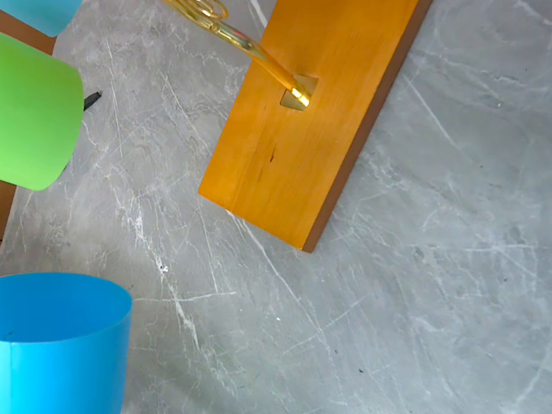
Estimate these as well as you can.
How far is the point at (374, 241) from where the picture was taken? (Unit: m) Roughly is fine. ~0.32 m.
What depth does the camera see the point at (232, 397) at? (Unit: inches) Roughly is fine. ~13 in.
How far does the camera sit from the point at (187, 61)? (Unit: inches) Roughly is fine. ~18 in.
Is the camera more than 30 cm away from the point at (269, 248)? Yes.
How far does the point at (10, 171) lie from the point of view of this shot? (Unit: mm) ~213 mm.
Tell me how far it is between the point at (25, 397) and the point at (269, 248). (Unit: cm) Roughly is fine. ~23 cm.
